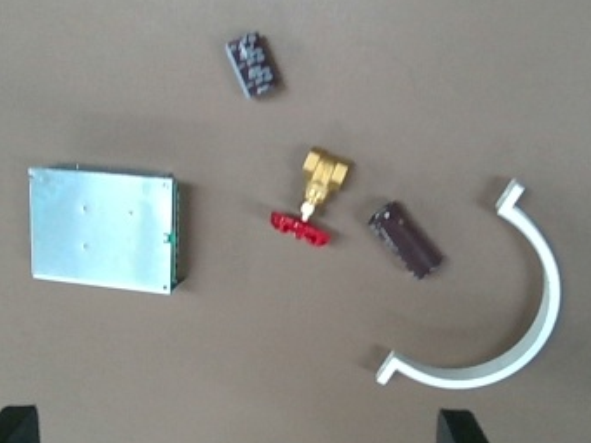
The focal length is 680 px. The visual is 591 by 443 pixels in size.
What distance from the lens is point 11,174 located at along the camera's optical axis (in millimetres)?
610

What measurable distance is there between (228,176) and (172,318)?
0.471 feet

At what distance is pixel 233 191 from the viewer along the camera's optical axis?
579 mm

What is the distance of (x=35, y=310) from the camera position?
2.087 feet

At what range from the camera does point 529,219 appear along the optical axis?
54.4 cm

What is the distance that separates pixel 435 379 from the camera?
0.561 meters

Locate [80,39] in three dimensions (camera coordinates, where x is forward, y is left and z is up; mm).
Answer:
(570, 186, 158)

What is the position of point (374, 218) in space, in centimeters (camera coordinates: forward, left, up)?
(54.6, -6.3, 0.3)

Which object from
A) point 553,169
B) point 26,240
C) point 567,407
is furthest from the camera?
point 26,240

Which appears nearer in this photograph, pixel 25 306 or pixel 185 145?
pixel 185 145

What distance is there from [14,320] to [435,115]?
43.4cm

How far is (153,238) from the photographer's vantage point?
0.561m

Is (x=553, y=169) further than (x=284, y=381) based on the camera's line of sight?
No

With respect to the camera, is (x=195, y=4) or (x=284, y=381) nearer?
(x=195, y=4)

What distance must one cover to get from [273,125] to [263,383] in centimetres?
23.2

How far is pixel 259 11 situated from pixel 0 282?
353 millimetres

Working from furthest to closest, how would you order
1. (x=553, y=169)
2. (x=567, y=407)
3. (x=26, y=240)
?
(x=26, y=240)
(x=567, y=407)
(x=553, y=169)

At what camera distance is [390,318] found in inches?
22.89

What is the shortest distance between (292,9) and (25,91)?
0.823 ft

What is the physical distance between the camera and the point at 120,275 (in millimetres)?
573

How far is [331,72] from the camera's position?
0.543 metres

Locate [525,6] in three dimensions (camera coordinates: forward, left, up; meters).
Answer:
(0.508, -0.175, 0.164)

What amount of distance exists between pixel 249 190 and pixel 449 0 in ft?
0.730
